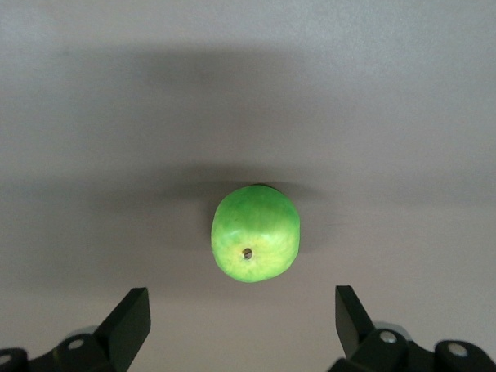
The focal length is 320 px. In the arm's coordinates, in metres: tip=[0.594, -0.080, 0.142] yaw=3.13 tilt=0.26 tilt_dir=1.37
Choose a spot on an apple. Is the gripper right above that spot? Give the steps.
Apple: pixel (255, 233)
Spot straight below the gripper: (254, 207)
Gap right in the picture: about 0.001 m
Gap up in the picture: about -0.015 m
Picture right, in the arm's axes = (cos(yaw), sin(yaw)) = (cos(3.13), sin(3.13)) = (-1.000, 0.012)
Picture up, in the arm's axes = (-sin(yaw), cos(yaw)) = (-0.012, -1.000)
Move = gap right * picture right + gap up * picture up = 0.001 * (-1.000, 0.012) + (-0.015) * (-0.012, -1.000) = (-0.001, 0.015) m
New position = tip + move = (0.594, -0.080) + (-0.001, 0.015) = (0.593, -0.065) m
Length of the move = sqrt((-0.001)^2 + 0.015^2) = 0.015 m
Lined up (within 0.02 m)? 0.015 < 0.02, so yes
